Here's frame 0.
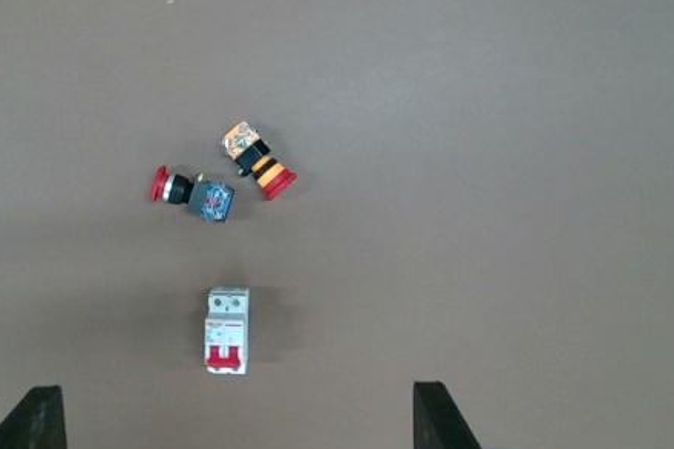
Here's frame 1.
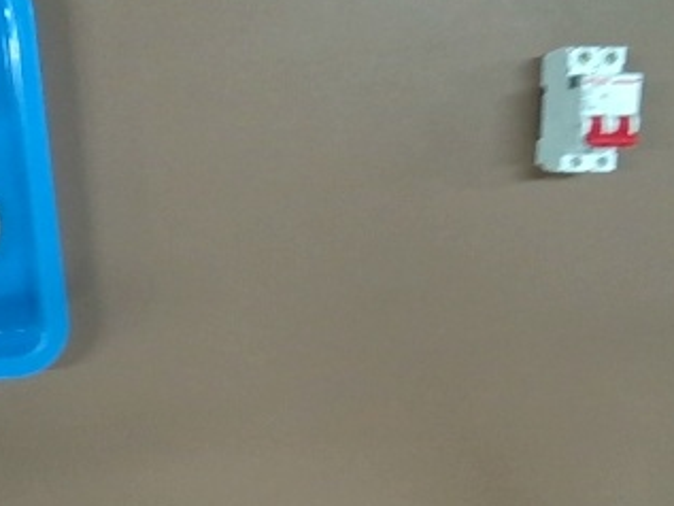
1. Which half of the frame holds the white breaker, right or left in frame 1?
right
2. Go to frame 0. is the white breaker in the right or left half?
left
